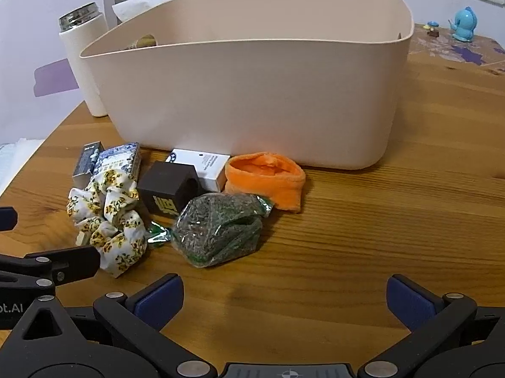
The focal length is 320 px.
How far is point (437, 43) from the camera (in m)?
0.470
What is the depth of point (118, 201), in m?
0.213
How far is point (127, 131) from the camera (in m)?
0.278
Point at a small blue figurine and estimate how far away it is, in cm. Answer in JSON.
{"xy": [464, 24], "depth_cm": 46.0}
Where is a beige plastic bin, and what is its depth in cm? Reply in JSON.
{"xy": [248, 87], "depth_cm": 20.4}
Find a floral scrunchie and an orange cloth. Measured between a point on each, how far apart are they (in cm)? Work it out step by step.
Floral scrunchie: at (108, 219), depth ≈ 20.7 cm
Orange cloth: at (266, 175), depth ≈ 22.7 cm
Offset across the image ≈ 12.2 cm
Depth offset = 22.7 - 20.7 = 2.0 cm
Straight-line distance = sqrt(offset across the image^2 + depth offset^2) = sqrt(12.2^2 + 2.0^2) = 12.4 cm
